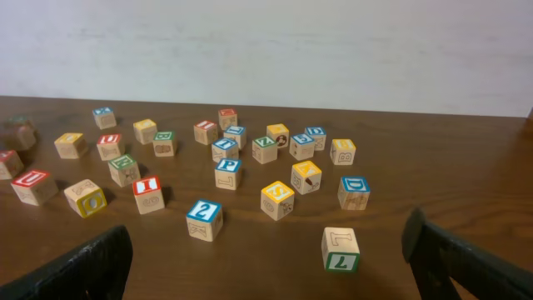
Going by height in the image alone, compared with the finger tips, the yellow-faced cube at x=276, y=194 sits higher.
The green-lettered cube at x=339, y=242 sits 18.3 centimeters from the gripper's fingertips.
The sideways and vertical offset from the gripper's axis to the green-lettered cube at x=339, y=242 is 7.1 centimeters to the right and 11.5 centimeters down.
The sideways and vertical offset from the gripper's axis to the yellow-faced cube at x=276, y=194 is 1.4 centimeters to the right and 10.6 centimeters down.
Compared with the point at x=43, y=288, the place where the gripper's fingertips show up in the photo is higher.
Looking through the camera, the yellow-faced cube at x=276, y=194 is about 31.1 centimeters away.
